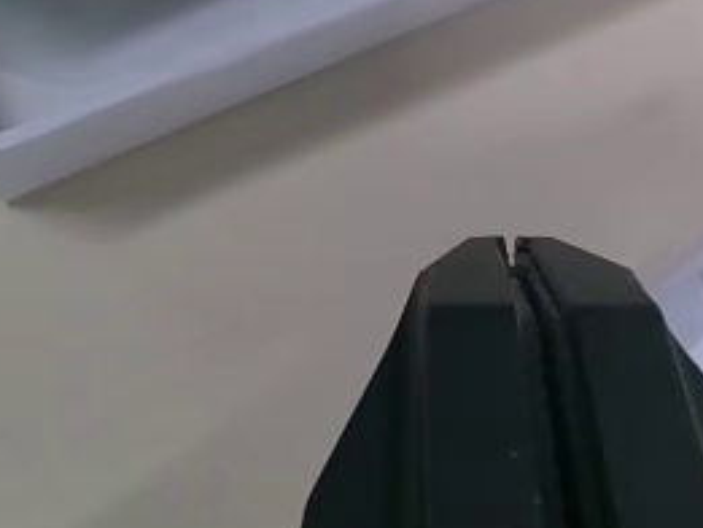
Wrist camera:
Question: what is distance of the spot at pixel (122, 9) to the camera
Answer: 13.9 centimetres

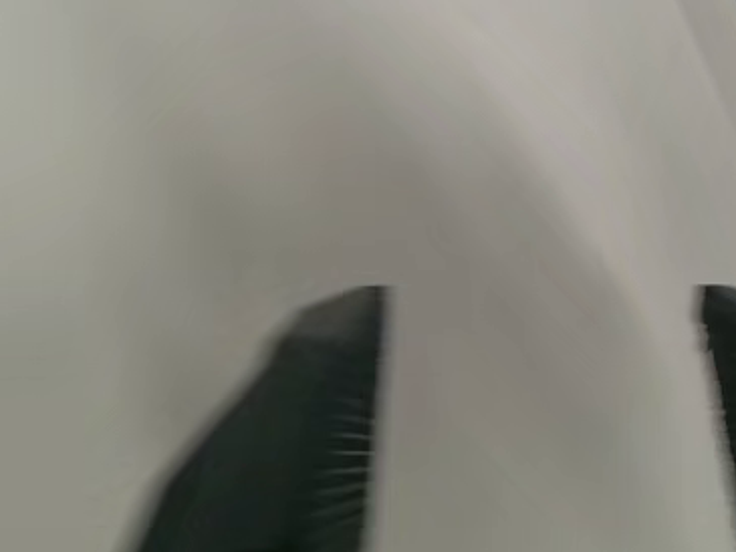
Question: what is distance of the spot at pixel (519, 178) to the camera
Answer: 16.1 centimetres

